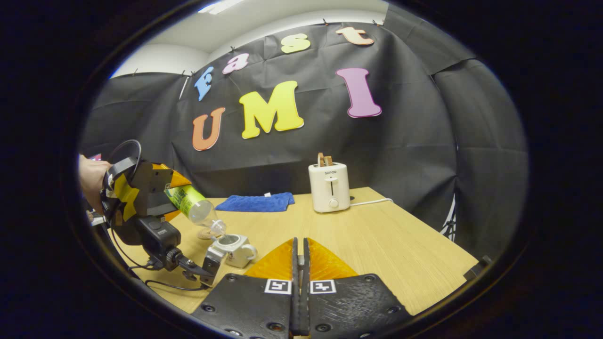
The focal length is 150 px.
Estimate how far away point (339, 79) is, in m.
0.57
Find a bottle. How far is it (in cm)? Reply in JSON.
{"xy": [187, 199], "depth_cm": 19.0}
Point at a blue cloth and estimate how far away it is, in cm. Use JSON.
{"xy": [239, 204], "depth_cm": 60.8}
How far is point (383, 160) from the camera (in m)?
0.61
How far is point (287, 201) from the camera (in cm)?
62.6
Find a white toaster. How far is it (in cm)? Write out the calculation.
Position in the image: (330, 185)
Edges: (311, 189), (348, 184)
Size in pixels = √((348 − 311)² + (189 − 184)²) = 37 px
True size ≈ 12.0 cm
Depth = focal length × true size ÷ size in pixels = 150 × 12.0 ÷ 37 = 48.6 cm
